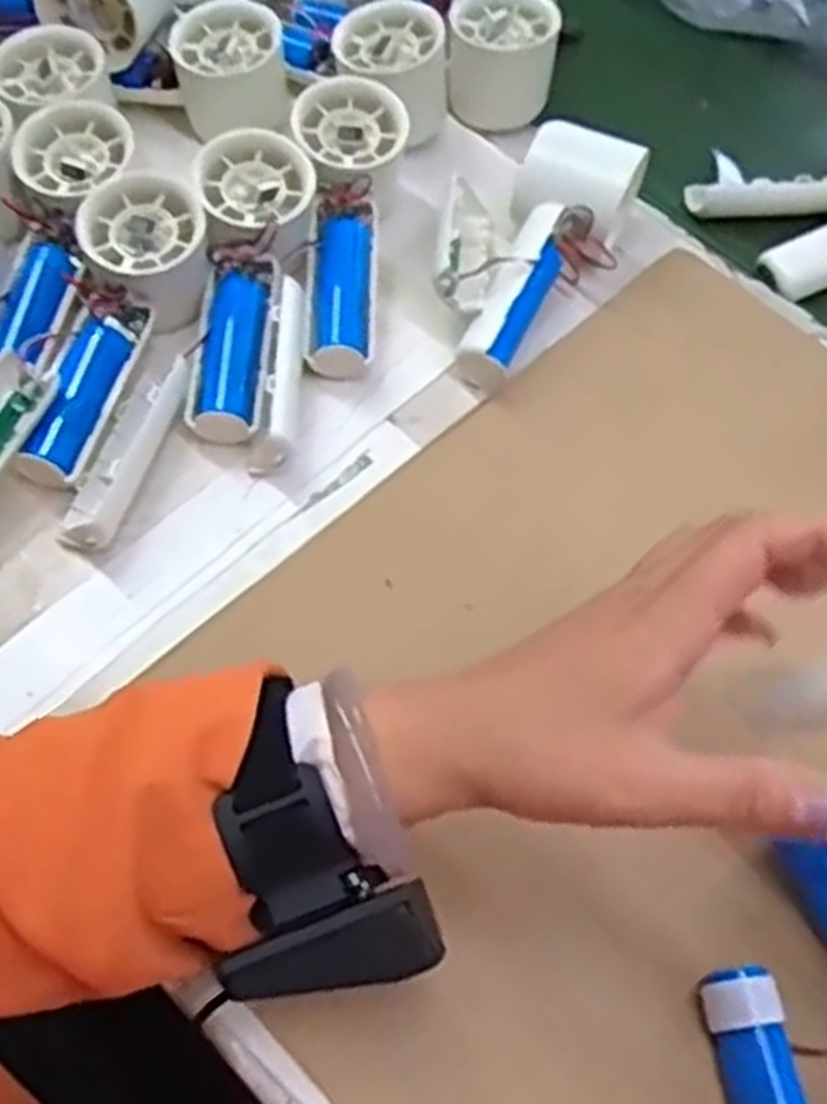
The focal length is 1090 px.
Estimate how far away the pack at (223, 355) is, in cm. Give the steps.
Edges: (239, 267), (219, 444)
Real span ≈ 8.3 cm
Span in the image = √((239 − 219)² + (444 − 267)²) = 178 px
Distance from the camera = focal length × real span / span in the image = 1090 × 8.3 / 178 = 50.8 cm
